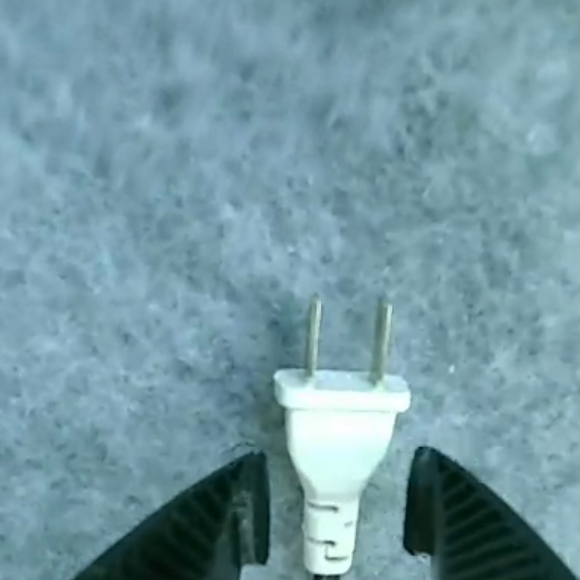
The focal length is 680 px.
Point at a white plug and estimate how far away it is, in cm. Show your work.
Pixel: (341, 412)
Opposite edges: (287, 443), (394, 424)
Apparent size = √((394 − 287)² + (443 − 424)²) = 109 px
True size ≈ 1.9 cm
Distance from the camera = focal length × true size / apparent size = 680 × 1.9 / 109 = 11.9 cm
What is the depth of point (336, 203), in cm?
12.0
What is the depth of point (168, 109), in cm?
11.4
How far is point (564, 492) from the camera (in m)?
0.14
